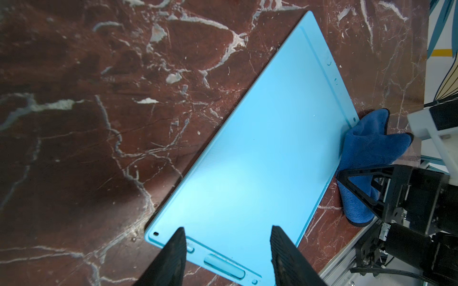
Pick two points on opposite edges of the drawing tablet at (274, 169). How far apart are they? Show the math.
True size ≈ 28.8 cm
Opposite edges: (202, 267), (342, 78)
Size in the image = √((342 − 202)² + (267 − 78)²) = 235 px
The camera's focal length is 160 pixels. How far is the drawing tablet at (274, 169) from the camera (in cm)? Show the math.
Distance = focal length × true size / size in the image = 160 × 28.8 / 235 = 19.6 cm
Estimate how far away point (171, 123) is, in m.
0.136
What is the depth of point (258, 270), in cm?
20.0
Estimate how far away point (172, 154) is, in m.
0.139
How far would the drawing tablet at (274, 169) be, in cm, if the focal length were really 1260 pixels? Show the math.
Distance = focal length × true size / size in the image = 1260 × 28.8 / 235 = 154.4 cm
